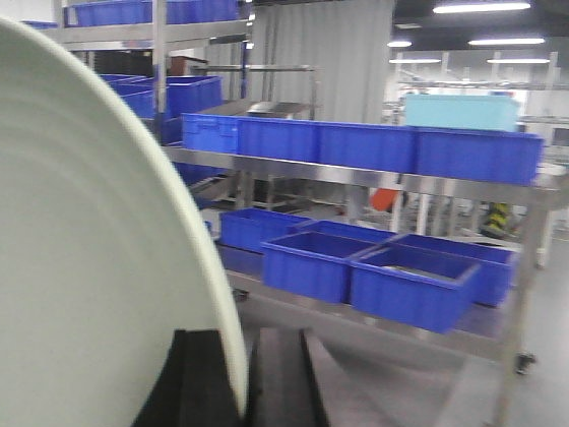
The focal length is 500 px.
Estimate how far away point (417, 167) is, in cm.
176.8
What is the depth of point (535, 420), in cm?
213.4
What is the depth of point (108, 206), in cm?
13.5
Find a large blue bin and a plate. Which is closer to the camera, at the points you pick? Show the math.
Large blue bin: pixel (306, 263), depth ≈ 194.0 cm
Plate: pixel (68, 254), depth ≈ 14.3 cm
Depths: 14.3 < 194.0
Closer: plate
